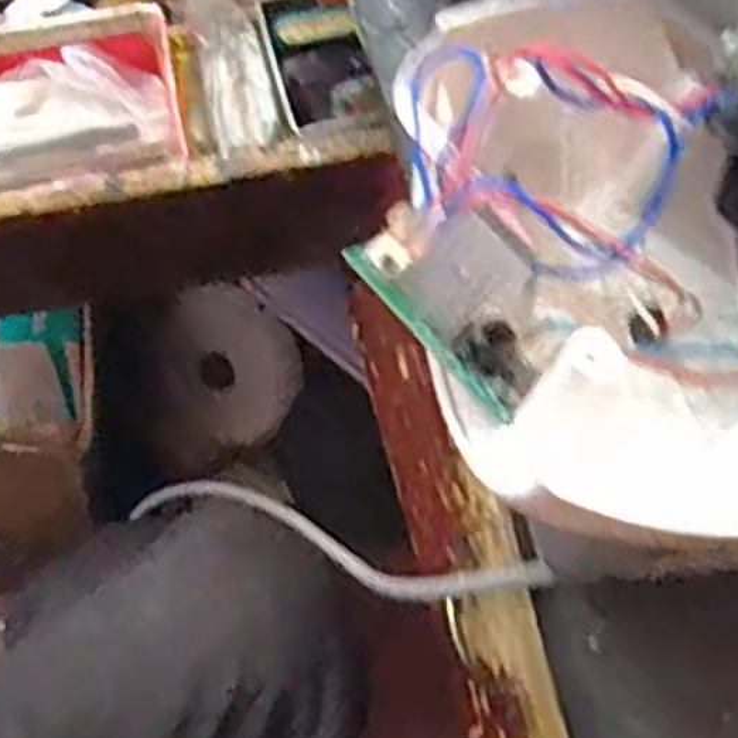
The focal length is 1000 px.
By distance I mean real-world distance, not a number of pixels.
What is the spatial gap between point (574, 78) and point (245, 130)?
0.264m

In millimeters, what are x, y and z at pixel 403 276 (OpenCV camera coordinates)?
(10, -31, 326)

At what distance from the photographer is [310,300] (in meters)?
0.887

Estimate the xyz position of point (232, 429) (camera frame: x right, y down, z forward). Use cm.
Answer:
(-13.3, 5.4, 96.3)

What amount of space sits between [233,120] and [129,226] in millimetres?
86

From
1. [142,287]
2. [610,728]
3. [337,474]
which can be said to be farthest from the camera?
[337,474]

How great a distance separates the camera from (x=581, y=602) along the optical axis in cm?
37.1

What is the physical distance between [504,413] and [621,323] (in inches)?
3.57

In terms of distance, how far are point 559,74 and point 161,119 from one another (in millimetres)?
284

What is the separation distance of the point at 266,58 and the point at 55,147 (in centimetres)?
13.1

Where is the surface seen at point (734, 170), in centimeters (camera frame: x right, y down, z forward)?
(11.3, -6.5, 33.2)

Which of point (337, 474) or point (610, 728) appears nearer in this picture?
point (610, 728)

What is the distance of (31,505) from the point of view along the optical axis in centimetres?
97.1

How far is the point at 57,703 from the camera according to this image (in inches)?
18.68

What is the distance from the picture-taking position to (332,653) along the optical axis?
0.501m

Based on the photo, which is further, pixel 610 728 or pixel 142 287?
pixel 142 287

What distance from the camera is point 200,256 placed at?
59.3 cm

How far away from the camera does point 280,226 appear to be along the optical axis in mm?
590

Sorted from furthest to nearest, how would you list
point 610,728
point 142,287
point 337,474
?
point 337,474 > point 142,287 > point 610,728

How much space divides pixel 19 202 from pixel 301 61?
0.182 meters

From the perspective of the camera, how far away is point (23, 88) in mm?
538

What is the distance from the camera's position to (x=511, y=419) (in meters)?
0.316
